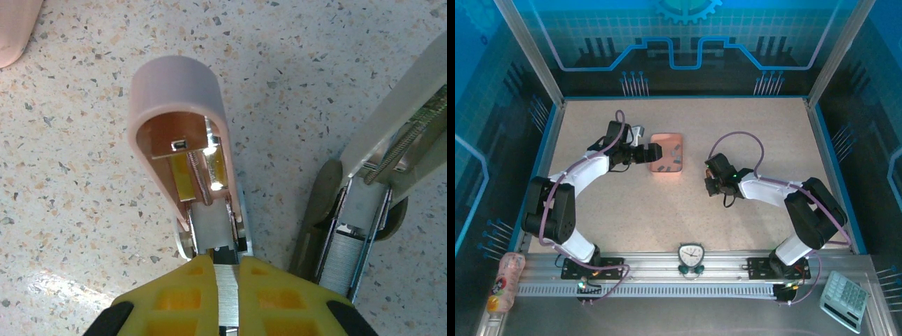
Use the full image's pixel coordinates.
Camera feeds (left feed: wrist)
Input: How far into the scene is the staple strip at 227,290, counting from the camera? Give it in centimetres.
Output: 10.7 centimetres
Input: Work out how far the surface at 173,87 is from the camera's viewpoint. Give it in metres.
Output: 0.054 metres
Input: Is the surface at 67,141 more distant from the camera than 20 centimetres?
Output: nope
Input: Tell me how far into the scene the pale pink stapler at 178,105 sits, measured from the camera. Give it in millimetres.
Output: 52 millimetres
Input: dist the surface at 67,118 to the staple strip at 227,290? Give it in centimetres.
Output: 10.5 centimetres
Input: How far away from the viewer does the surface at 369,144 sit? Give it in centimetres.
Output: 8.4 centimetres
